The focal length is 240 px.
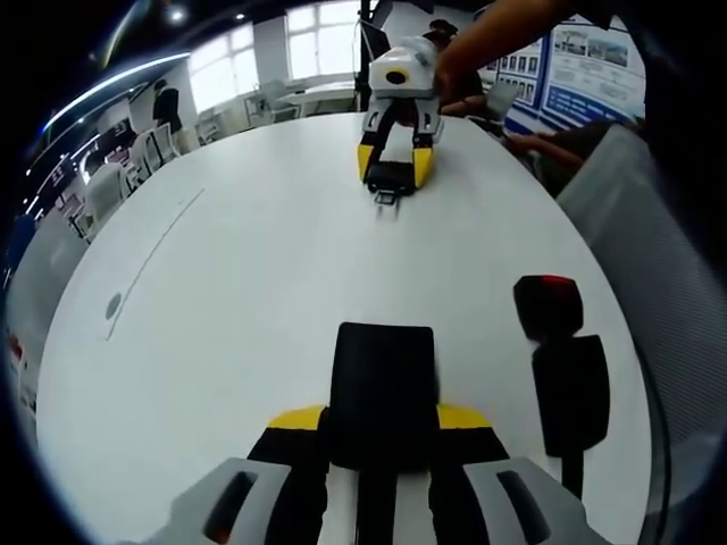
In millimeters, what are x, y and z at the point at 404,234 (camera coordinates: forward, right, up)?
(212, 27, 51)

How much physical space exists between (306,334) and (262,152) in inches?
16.97

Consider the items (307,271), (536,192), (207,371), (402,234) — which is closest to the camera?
(207,371)

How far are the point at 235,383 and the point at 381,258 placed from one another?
0.146 metres

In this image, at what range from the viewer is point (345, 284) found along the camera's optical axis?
0.590ft

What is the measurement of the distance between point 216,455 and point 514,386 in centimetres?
19.8

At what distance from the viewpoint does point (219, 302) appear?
0.173 m

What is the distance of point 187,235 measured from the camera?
0.778ft

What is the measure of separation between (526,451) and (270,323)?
0.193 m

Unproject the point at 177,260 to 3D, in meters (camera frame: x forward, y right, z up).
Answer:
(0.209, -0.230, 0.035)

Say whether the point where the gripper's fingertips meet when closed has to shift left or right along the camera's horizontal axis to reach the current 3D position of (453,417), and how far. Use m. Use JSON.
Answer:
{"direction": "right", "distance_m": 0.029}

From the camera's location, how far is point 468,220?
224 millimetres

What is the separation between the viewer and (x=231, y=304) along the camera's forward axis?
171 millimetres

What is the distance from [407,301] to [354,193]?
0.511 ft

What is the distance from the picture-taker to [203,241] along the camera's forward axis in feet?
0.739

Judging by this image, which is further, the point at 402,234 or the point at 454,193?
the point at 454,193

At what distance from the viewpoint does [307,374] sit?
0.456 ft

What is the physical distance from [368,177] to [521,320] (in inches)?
8.02

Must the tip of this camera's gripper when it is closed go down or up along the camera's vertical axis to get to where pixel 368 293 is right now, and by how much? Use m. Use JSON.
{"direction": "up", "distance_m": 0.057}

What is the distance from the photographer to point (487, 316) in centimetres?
15.9

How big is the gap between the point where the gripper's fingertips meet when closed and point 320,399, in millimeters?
38

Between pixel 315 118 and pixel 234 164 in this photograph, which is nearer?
pixel 234 164

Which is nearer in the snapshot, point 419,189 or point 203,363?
point 203,363

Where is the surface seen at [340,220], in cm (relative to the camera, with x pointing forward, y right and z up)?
(22.8, -3.4, 6.9)

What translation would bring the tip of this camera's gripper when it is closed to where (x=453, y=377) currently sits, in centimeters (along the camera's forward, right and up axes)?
(1.9, 4.5, 0.5)

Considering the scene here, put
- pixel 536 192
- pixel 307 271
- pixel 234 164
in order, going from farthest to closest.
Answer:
pixel 234 164 > pixel 536 192 > pixel 307 271

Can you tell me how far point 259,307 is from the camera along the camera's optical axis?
0.169 m
